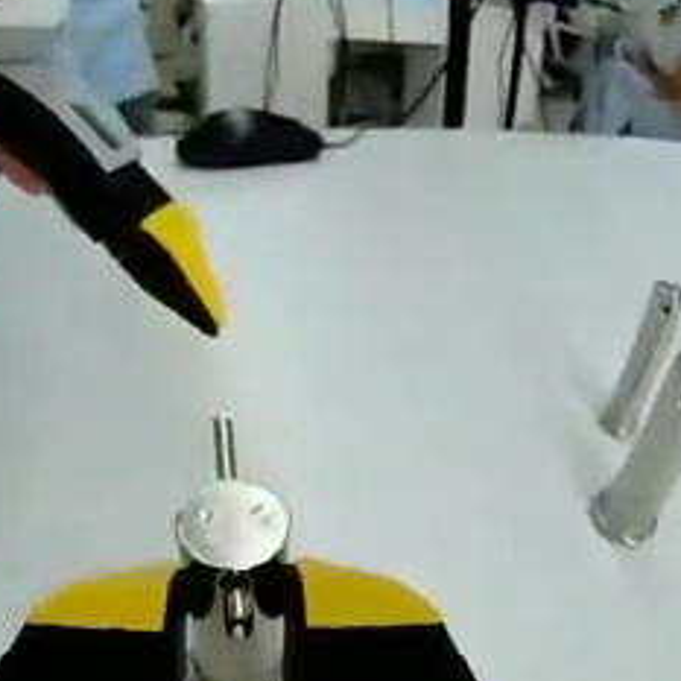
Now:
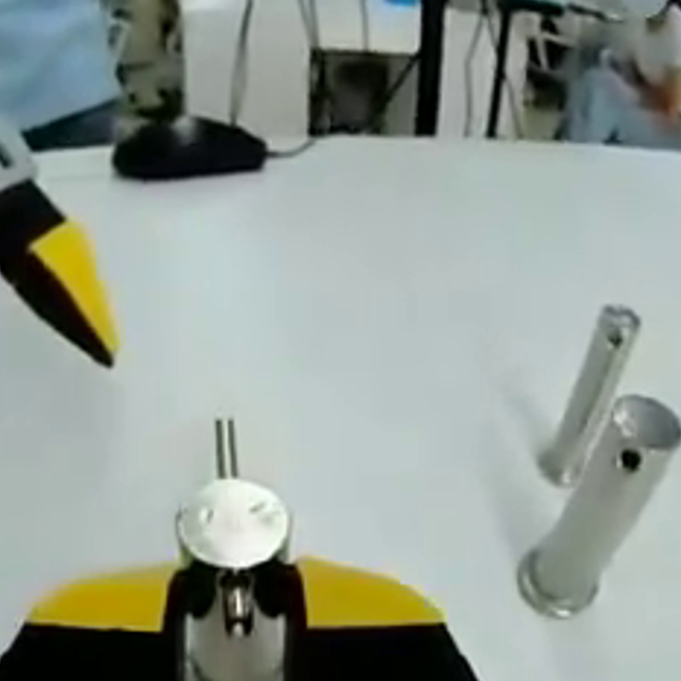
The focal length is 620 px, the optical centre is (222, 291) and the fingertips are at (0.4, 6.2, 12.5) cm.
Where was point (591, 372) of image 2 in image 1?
[645, 339]
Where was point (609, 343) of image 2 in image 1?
[661, 312]
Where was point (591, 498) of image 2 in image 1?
[653, 441]
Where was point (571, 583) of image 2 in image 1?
[637, 515]
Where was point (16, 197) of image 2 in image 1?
[124, 177]
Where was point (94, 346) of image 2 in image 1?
[202, 317]
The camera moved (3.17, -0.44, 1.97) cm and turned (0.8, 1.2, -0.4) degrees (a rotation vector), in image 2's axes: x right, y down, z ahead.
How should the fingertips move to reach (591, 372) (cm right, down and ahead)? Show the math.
In image 1: (645, 339)
Lens distortion: too large to triangulate
Depth ≈ 16.0 cm
Right of the camera ≈ 11.0 cm
Down from the camera ≈ 2.4 cm
Offset = (right, down, depth) - fingertips = (11.0, 2.4, 16.0) - (0.4, 6.2, 12.5) = (10.6, -3.8, 3.5) cm
Would the fingertips close on that exact spot? no
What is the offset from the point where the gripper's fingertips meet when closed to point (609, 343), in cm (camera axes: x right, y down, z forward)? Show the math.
In image 1: (661, 312)
Lens distortion: too large to triangulate
Depth ≈ 15.3 cm
Right of the camera ≈ 11.1 cm
Down from the camera ≈ 1.5 cm
Offset = (right, down, depth) - fingertips = (11.1, 1.5, 15.3) - (0.4, 6.2, 12.5) = (10.7, -4.7, 2.8) cm
Would the fingertips close on that exact spot? no
